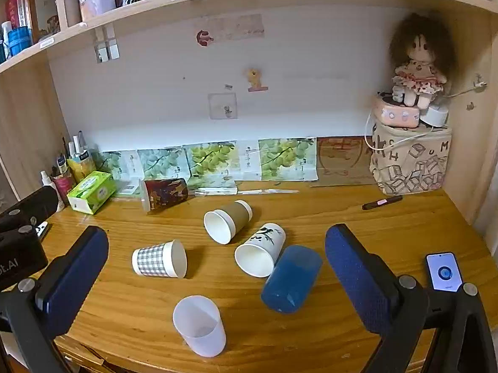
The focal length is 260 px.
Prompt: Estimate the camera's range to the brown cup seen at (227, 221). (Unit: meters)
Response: 0.476

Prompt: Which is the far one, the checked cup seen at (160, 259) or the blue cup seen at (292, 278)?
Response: checked cup

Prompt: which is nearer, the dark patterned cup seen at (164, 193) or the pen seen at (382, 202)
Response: pen

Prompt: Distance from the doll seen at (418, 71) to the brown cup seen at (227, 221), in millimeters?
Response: 527

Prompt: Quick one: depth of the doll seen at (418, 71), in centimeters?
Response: 43.0

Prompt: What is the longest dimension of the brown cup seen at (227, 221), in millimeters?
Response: 100

